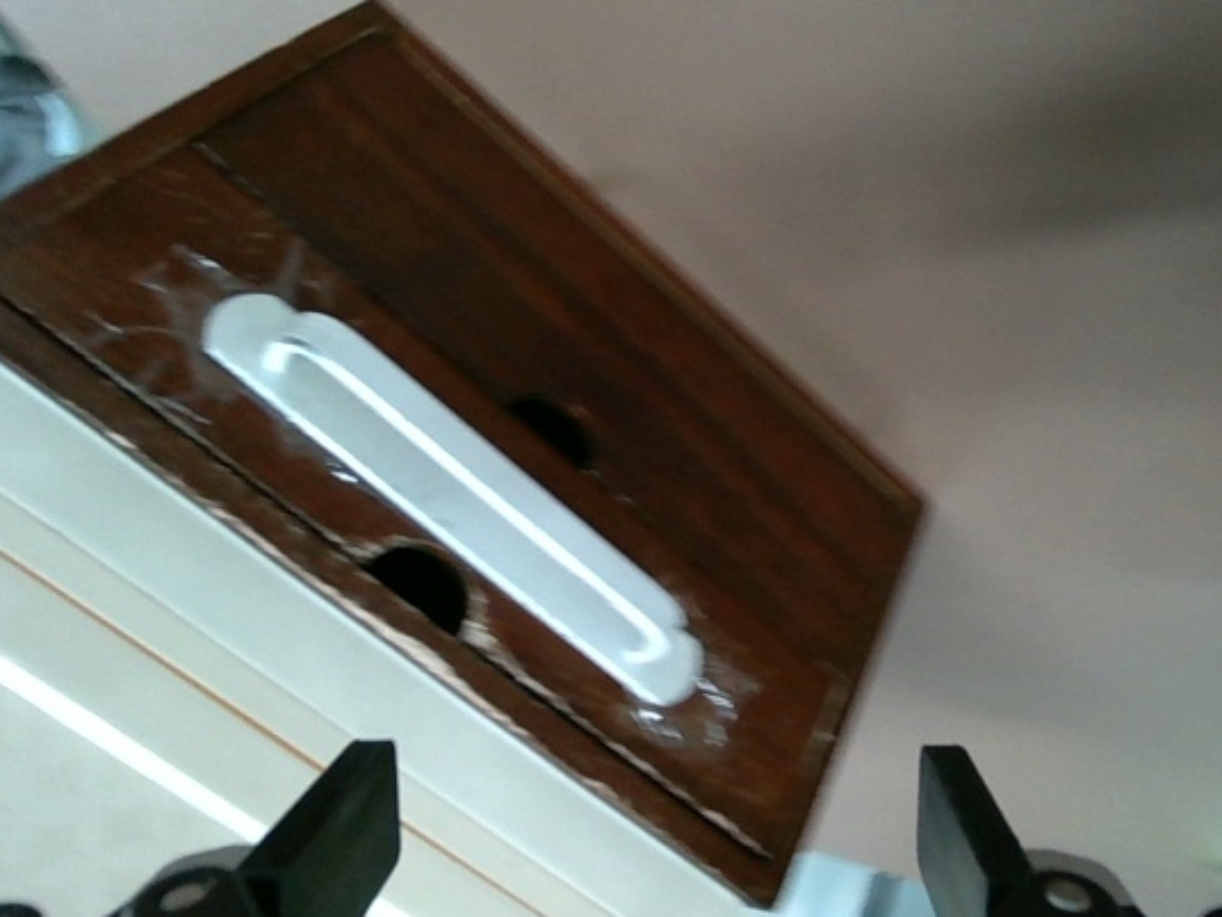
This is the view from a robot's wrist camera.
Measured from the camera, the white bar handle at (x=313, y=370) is 29.5 centimeters away.
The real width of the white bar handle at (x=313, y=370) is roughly 3.7 centimeters.
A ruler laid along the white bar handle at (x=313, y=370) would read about 21.5 centimeters.
